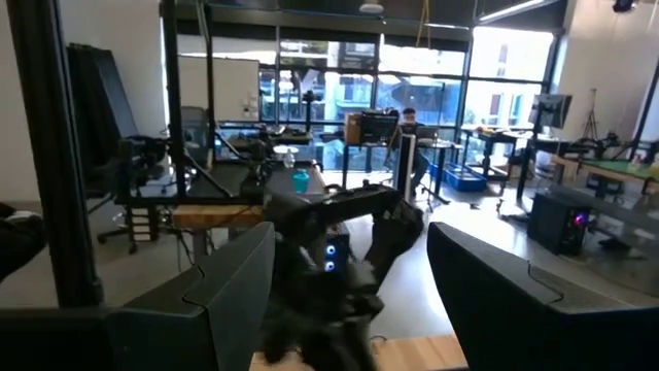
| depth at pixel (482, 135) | 4951mm. |
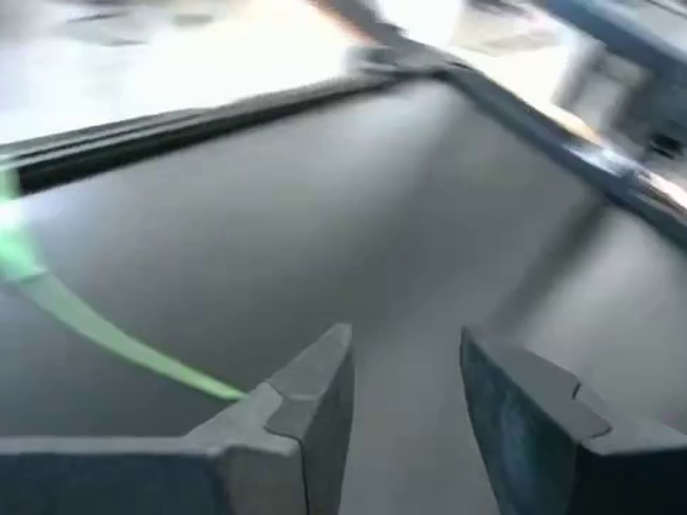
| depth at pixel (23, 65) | 1948mm. |
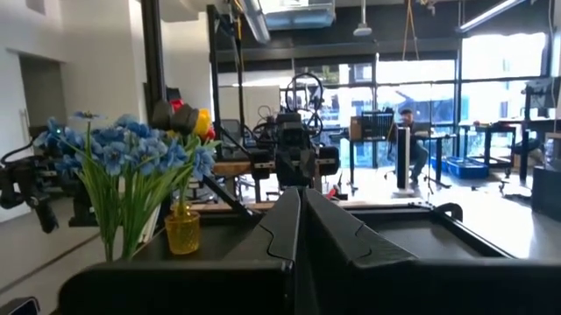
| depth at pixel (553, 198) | 2820mm. |
